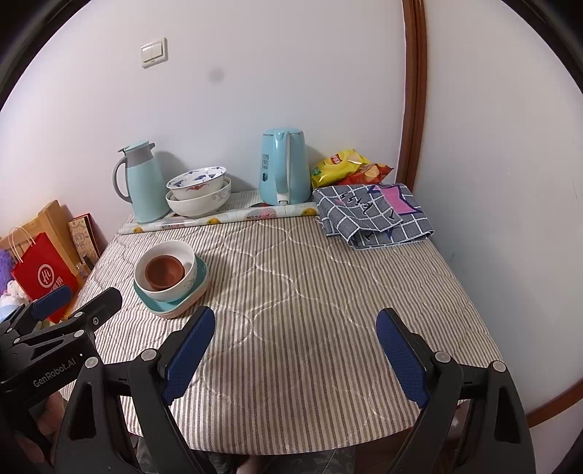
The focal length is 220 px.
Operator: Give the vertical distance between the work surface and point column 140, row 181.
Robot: It's 138 millimeters up.
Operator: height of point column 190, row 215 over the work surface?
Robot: It's 32 millimeters up.
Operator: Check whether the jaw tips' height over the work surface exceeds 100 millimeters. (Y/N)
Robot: Y
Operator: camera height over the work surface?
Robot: It's 309 millimeters up.
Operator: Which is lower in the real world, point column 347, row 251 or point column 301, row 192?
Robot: Point column 347, row 251 is lower.
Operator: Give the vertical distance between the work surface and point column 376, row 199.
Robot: Its height is 61 millimeters.
